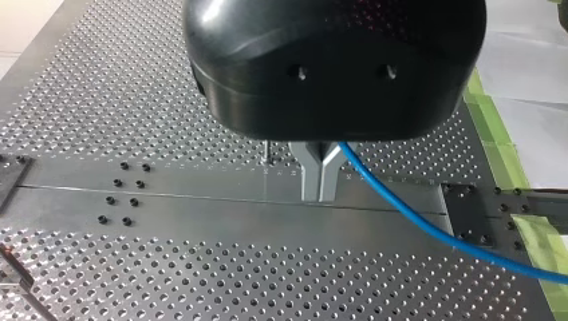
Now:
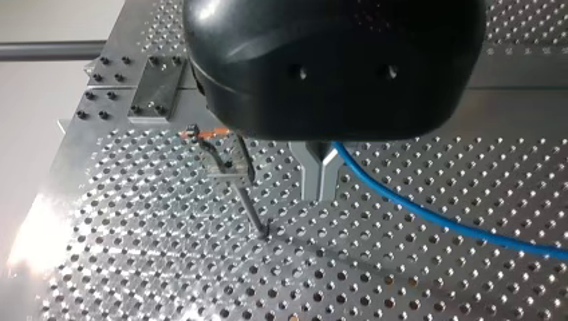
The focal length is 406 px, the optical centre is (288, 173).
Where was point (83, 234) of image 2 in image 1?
out of view
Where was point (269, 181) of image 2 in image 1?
[80, 280]
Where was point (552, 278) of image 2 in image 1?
out of view
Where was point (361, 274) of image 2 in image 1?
out of view
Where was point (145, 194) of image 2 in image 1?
out of view
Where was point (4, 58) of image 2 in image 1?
out of view
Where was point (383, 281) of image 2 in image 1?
out of view
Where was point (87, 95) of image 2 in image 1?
out of view
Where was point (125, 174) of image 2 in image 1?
out of view
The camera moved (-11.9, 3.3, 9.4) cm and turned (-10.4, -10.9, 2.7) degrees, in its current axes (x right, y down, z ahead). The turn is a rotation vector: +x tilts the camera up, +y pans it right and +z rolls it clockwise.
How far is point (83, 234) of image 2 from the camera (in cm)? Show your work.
Same point in image 1: out of view, so can't triangulate
Depth ≈ 41.4 cm
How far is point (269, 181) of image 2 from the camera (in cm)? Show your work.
Same point in image 1: (80, 280)
Lens distortion: small
Without the rotation = (80, 280) rotated by (10.4, 10.9, -2.7) degrees = (178, 206)
Shift in x = 178 − 269 = -91 px
Pixels from centre = 178 − 288 = -110 px
Depth = (focal length × move right − pixels from centre × move ahead) / shift = (406 × (-11.9) − (-110) × 9.4) / (-91) = (-4831.4 − (-1034)) / (-91) = -3797.4 / (-91) = 41.7 cm
